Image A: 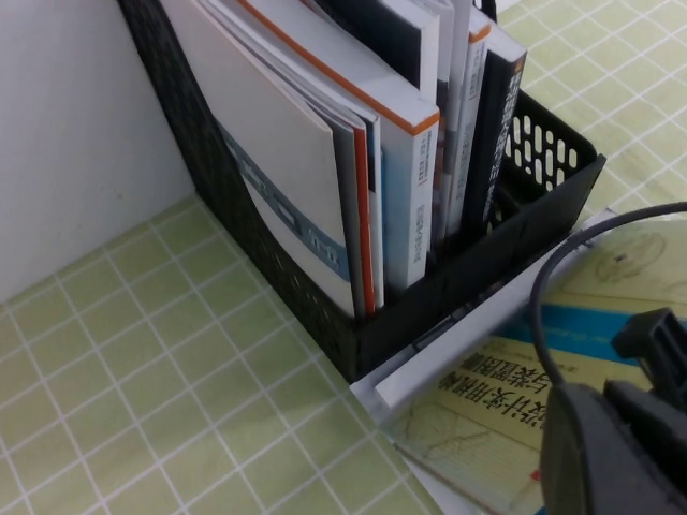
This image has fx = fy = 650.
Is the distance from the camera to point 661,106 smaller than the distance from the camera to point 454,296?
no
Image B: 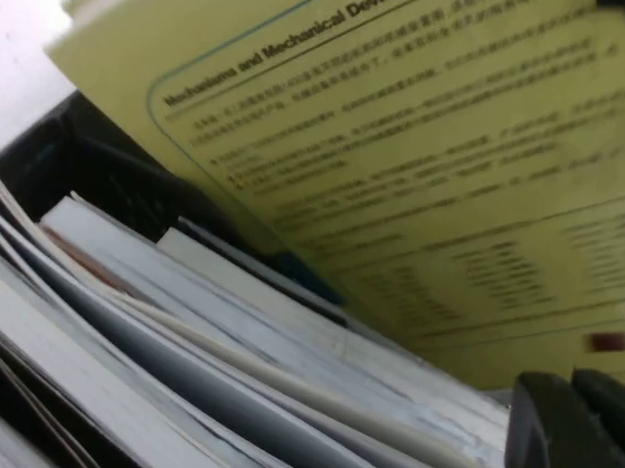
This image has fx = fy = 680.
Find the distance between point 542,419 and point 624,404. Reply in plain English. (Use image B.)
1.3 cm or so.
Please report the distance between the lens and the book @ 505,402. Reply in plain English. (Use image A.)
That's 47.0 cm.
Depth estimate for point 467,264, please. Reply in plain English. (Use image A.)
About 48.3 cm.
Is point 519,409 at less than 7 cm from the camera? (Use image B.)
no
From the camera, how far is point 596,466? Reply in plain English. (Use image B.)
Close to 8.3 cm.
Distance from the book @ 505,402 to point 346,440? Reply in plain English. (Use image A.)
Close to 13.3 cm.
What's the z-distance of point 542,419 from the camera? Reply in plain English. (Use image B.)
Close to 9.6 cm.
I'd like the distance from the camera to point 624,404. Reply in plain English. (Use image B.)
Looks like 9.9 cm.
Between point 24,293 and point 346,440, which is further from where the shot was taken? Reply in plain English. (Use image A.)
Point 24,293 is the farther one.
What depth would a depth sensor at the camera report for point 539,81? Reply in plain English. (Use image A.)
Its depth is about 72.8 cm.
